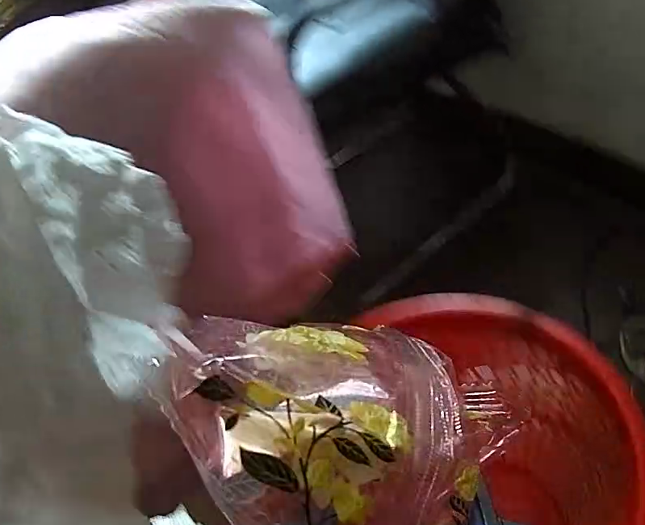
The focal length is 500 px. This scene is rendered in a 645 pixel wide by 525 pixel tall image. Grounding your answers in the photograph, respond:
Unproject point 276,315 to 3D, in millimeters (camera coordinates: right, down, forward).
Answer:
(-29, 33, 313)

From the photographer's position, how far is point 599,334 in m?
0.744

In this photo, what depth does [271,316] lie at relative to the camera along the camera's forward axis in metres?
0.310

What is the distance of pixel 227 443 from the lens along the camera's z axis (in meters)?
0.078

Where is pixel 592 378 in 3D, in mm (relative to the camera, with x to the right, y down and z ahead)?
(126, 51, 204)

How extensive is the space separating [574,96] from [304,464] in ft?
3.158

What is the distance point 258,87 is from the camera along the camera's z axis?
0.229 meters

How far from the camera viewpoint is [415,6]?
26.57 inches

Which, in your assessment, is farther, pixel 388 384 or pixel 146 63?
pixel 146 63

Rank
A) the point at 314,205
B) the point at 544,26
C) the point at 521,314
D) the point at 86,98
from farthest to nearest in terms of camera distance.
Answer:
the point at 544,26 > the point at 314,205 > the point at 521,314 > the point at 86,98

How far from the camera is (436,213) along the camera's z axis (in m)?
1.050

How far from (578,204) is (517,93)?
26.8 centimetres

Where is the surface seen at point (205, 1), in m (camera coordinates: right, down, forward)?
(-0.060, -0.127, 0.212)

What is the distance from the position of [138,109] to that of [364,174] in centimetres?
104.2

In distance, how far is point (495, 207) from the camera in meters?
1.002

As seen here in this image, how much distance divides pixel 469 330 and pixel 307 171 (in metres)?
0.122

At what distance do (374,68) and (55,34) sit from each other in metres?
0.541

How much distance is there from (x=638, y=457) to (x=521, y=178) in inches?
37.30

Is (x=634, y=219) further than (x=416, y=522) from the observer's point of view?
Yes

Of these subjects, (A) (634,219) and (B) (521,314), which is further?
(A) (634,219)

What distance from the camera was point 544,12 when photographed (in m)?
0.759

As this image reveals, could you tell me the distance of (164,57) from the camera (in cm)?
20.5

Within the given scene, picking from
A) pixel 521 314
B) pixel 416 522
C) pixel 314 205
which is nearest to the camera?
pixel 416 522
